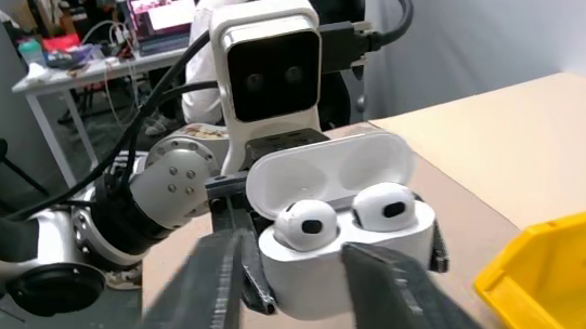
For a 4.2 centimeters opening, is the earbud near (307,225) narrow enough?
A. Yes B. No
A. Yes
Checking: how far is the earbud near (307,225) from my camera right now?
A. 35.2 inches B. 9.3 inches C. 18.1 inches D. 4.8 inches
D. 4.8 inches
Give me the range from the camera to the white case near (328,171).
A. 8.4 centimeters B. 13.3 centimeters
B. 13.3 centimeters
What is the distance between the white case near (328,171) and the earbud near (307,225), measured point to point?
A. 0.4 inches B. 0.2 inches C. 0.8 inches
C. 0.8 inches
